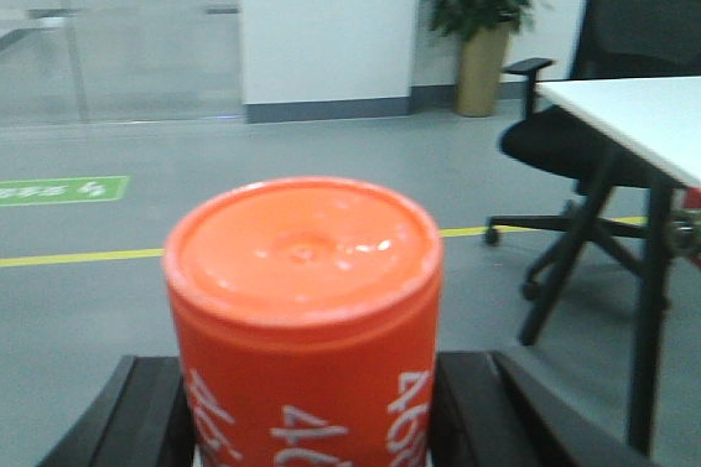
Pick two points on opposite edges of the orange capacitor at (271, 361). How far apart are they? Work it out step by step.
True size ≈ 3.8 cm
Edges: (181, 361), (435, 361)
Size in pixels = 435 - 181 = 254 px
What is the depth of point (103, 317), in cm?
182.1
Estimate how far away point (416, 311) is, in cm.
8.4
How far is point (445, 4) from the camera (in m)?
3.336
